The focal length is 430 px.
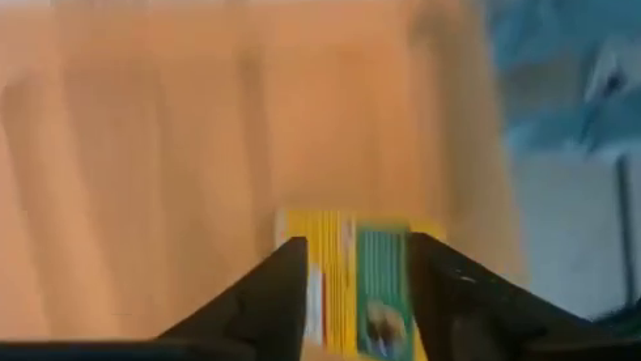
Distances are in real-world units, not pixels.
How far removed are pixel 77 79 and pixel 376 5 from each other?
18.9 centimetres

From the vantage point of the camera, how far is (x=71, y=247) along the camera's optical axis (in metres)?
0.216

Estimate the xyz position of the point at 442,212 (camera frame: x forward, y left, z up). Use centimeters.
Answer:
(29.3, -8.5, -2.2)

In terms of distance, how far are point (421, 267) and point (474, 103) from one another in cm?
22.3

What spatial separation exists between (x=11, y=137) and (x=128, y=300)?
10.0cm

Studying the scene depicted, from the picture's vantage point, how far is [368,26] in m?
0.284

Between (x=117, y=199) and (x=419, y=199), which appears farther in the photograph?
(x=419, y=199)

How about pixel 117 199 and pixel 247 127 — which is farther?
pixel 247 127

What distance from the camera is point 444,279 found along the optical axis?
0.263ft

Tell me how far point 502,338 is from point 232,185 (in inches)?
7.95

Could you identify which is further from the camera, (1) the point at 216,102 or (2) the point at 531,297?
(1) the point at 216,102

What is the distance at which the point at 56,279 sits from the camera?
8.42 inches

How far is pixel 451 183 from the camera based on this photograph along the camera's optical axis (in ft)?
0.942

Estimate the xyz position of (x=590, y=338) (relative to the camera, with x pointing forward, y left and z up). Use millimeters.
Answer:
(57, -37, -21)

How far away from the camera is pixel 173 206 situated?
0.768ft

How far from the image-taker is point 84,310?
0.715 feet

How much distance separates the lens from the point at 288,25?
10.33 inches
